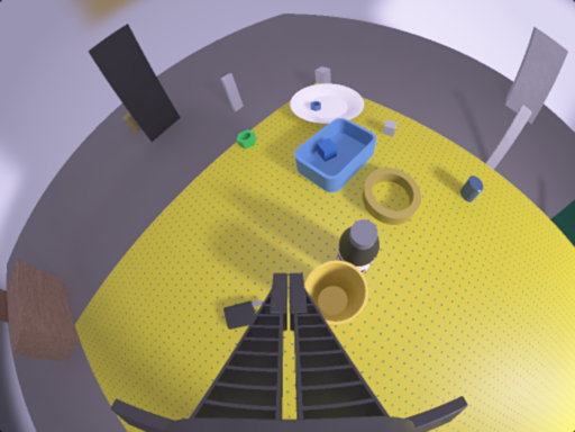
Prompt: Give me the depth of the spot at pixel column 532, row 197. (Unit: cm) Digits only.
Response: 105.8

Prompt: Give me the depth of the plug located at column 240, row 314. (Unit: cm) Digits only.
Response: 30.3

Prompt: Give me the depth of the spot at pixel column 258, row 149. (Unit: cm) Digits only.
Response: 47.2

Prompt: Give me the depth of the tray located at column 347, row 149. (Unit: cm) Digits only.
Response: 43.0

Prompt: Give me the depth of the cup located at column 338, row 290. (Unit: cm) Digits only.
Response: 30.8

